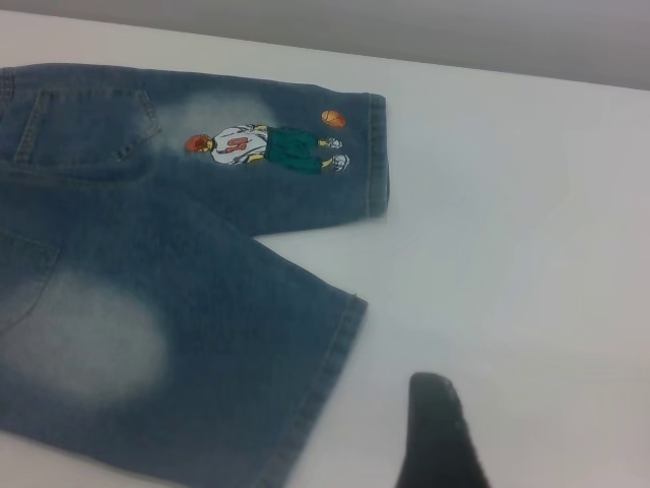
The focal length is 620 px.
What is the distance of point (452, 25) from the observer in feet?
2.44

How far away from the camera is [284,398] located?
1.476 feet

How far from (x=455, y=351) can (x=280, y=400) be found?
0.14 metres

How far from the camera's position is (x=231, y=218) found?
0.56 meters

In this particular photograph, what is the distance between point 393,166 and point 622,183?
21.7 centimetres

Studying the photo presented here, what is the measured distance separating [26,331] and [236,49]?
420 mm

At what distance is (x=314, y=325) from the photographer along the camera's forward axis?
0.49m

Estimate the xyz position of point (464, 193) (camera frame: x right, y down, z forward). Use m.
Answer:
(0.137, -0.053, 0.587)

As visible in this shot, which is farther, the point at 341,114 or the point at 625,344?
the point at 341,114

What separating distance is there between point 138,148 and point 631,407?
0.49 meters

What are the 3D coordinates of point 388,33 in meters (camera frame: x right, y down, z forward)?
(0.085, -0.268, 0.767)

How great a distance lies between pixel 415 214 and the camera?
0.57 meters

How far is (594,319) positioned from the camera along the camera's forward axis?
49.5cm

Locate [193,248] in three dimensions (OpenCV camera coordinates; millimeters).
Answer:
(-109, -1, 535)

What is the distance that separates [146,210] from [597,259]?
39.8 centimetres

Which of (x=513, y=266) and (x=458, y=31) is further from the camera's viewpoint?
(x=458, y=31)

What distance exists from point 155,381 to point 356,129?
33.4cm

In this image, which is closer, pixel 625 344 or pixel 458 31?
pixel 625 344

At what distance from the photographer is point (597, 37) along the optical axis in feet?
2.38

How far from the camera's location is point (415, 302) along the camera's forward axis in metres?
0.51

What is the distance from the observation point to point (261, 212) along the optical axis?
56.7 cm
